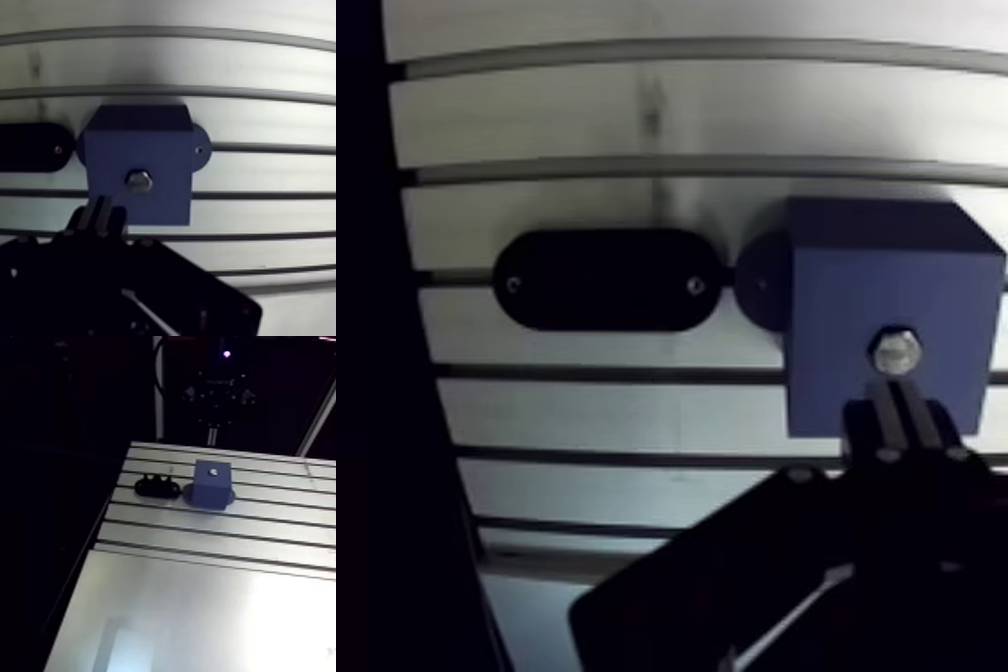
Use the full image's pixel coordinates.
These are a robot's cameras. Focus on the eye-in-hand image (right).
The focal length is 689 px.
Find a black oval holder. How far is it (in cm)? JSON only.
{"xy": [608, 280], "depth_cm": 29.0}
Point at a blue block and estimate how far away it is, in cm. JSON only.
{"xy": [889, 330], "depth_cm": 23.6}
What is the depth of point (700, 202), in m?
0.29
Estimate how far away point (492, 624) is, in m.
0.39
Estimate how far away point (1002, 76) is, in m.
0.27
